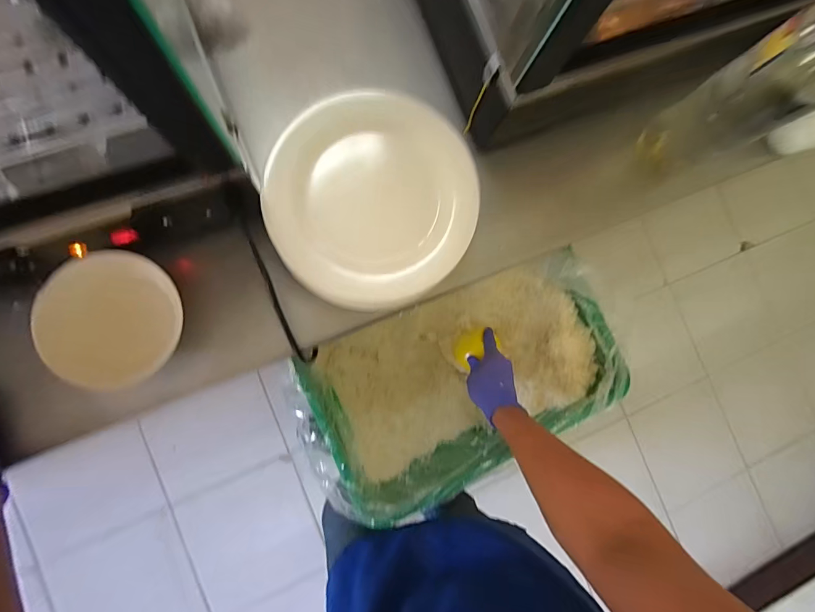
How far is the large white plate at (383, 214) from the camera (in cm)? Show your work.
Edge pixels: (259, 197), (480, 197)
Physical span ≈ 26.6 cm
Span in the image = 480 - 259 = 221 px
Focal length ≈ 380 px
Distance from the camera = focal length * physical span / span in the image = 380 * 26.6 / 221 = 45.7 cm
